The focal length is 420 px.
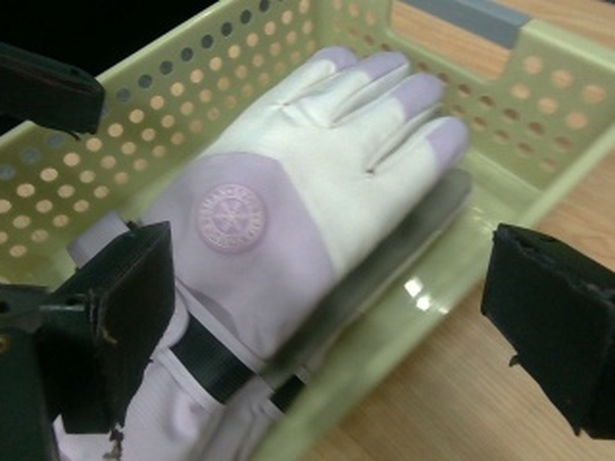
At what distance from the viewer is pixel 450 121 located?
0.20 metres

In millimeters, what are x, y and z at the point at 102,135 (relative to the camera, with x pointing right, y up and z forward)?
(-120, 56, 238)

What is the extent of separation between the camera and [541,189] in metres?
0.24

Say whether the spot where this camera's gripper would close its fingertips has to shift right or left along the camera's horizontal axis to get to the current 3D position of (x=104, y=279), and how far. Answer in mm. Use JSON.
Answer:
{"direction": "left", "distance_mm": 32}

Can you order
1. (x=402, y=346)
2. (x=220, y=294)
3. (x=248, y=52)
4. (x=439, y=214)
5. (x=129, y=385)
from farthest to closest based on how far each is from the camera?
(x=248, y=52) → (x=439, y=214) → (x=220, y=294) → (x=402, y=346) → (x=129, y=385)

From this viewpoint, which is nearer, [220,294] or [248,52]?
[220,294]

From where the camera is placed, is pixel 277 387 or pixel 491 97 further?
pixel 491 97

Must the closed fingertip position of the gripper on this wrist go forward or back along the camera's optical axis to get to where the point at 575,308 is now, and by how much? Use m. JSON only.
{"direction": "back", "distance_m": 0.040}

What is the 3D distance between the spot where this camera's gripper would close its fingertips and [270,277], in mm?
59

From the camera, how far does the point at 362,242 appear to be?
16.9cm

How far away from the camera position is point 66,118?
149mm

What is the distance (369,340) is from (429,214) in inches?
2.80

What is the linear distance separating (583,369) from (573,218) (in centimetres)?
19.6

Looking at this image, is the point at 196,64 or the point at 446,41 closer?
the point at 196,64

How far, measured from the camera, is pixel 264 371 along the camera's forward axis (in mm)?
179

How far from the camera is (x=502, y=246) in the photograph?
9.2cm

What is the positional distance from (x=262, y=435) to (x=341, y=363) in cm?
5.0

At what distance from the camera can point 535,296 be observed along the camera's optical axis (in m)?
0.08

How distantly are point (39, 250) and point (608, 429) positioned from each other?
0.918ft

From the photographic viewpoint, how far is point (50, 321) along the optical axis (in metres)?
0.05

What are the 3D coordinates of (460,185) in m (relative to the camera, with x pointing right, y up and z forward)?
(0.080, 0.024, 0.223)

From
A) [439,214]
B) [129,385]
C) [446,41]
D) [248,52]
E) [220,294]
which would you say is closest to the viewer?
[129,385]

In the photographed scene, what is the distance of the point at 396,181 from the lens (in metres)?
0.18

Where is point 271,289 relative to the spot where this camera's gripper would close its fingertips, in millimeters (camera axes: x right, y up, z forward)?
(-18, -17, 52)

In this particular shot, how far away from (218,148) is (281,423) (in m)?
0.13

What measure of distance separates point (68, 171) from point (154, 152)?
0.182ft

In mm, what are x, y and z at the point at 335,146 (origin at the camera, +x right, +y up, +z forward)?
(12, 37, 185)
